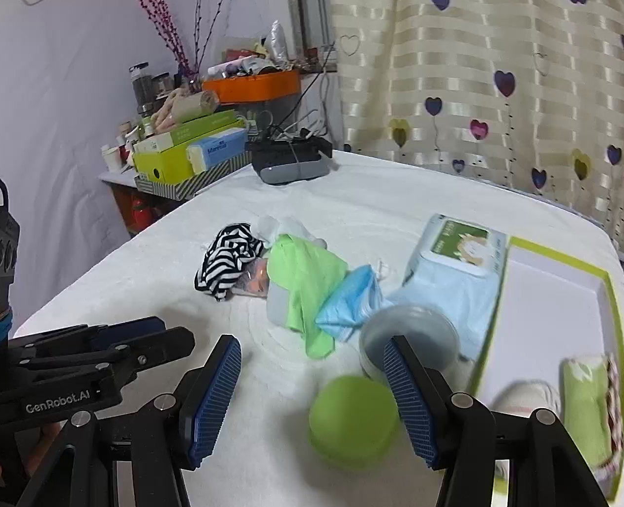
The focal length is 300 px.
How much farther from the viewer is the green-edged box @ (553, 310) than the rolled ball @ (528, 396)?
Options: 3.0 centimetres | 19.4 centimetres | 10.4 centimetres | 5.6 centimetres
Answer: 10.4 centimetres
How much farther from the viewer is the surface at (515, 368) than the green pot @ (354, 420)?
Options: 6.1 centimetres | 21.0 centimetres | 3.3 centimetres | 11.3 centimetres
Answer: 6.1 centimetres
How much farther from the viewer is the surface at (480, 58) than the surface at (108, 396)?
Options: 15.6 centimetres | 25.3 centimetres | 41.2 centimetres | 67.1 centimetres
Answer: 41.2 centimetres
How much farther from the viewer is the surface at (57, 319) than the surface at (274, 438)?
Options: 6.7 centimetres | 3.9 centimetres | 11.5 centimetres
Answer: 11.5 centimetres
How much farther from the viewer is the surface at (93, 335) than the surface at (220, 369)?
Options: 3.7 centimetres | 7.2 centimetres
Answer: 7.2 centimetres
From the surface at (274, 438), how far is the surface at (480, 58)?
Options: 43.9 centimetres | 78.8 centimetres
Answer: 78.8 centimetres
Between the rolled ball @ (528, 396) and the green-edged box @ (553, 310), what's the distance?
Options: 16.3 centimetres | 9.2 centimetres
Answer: 16.3 centimetres
